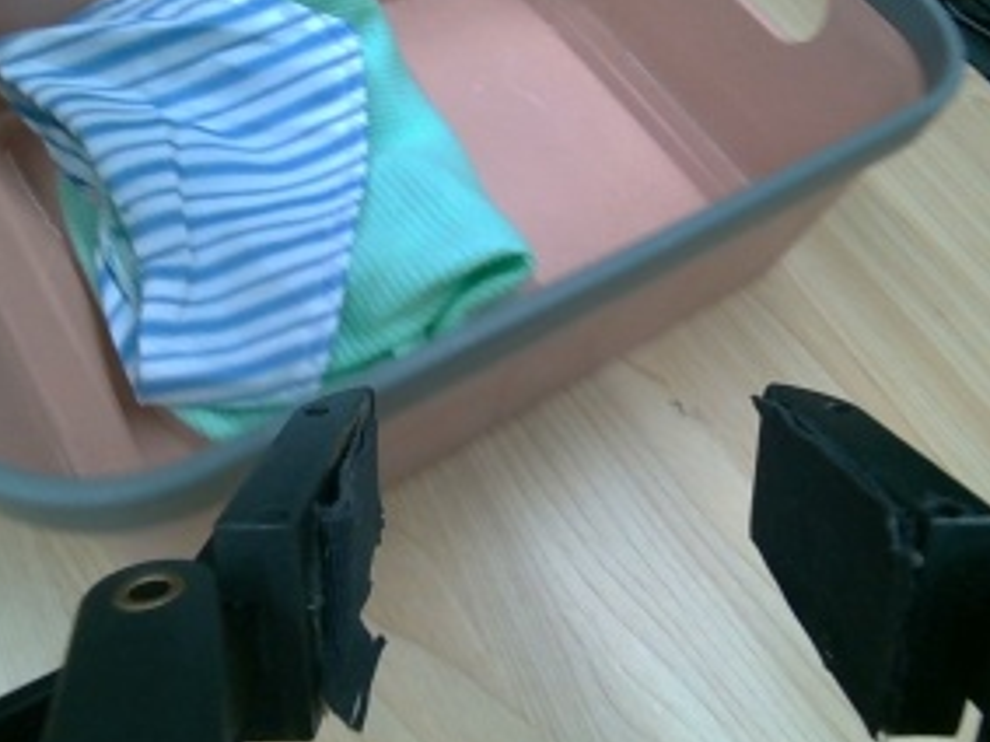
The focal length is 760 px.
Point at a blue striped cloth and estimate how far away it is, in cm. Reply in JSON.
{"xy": [187, 96], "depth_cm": 23.3}
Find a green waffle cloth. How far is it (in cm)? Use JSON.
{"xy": [446, 257], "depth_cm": 21.2}
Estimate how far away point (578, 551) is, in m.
0.220
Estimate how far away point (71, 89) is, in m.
0.216
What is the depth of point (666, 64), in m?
0.301
